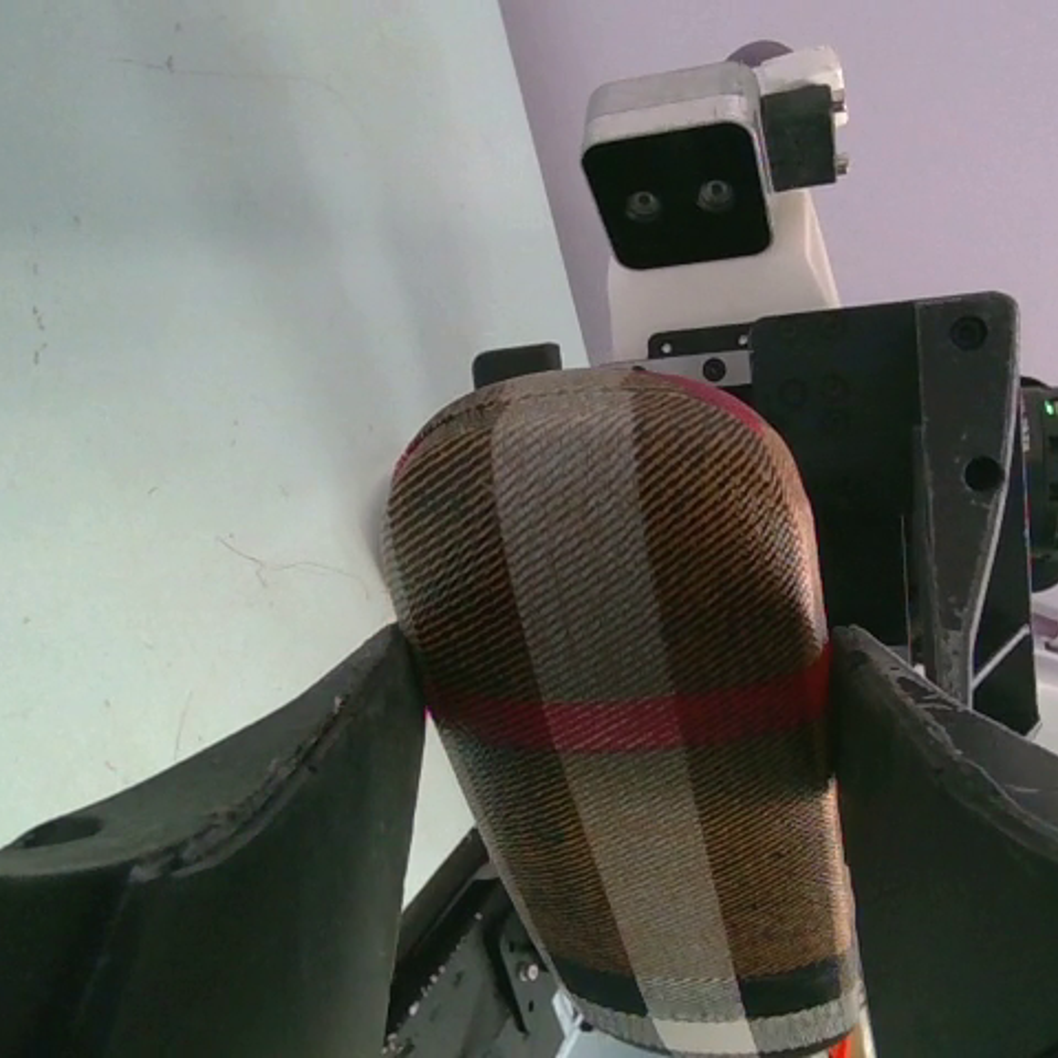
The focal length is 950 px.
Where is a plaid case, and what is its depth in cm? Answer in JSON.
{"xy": [605, 589], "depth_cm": 12.5}
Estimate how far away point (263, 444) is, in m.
0.42
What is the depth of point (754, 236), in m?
0.23
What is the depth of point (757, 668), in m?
0.13
